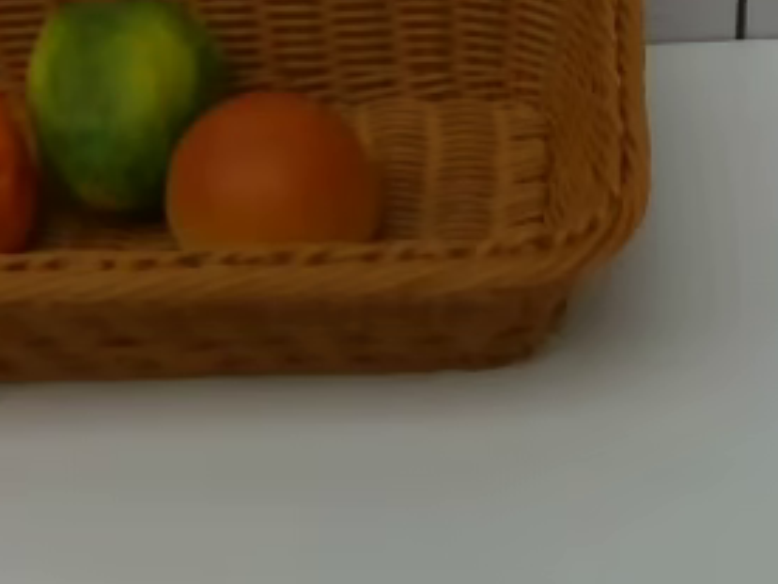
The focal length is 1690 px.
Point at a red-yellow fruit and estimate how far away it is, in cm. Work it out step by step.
Pixel: (269, 173)
Edges: (170, 170), (376, 170)
Apparent size = 376 - 170 = 206 px
Actual size ≈ 6.3 cm
Distance from the camera = focal length * actual size / apparent size = 1690 * 6.3 / 206 = 51.7 cm
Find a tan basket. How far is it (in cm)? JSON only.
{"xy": [474, 46], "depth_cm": 62.4}
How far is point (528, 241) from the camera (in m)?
0.483
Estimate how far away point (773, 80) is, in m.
0.649
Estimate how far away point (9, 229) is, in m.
0.537
